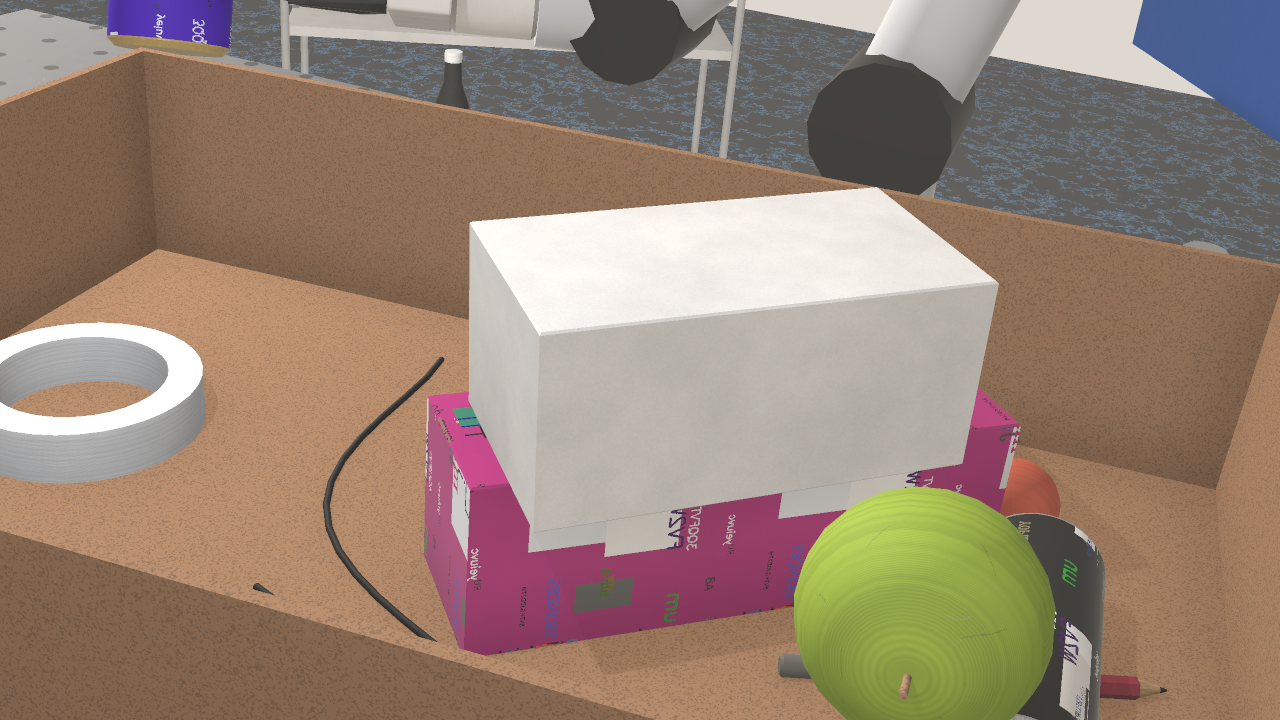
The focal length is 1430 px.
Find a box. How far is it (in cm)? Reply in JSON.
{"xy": [719, 351], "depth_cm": 47.0}
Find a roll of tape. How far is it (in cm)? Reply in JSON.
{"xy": [104, 434], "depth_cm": 60.8}
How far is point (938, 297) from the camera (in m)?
0.491
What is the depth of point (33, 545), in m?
0.384
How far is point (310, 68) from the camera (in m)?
4.058
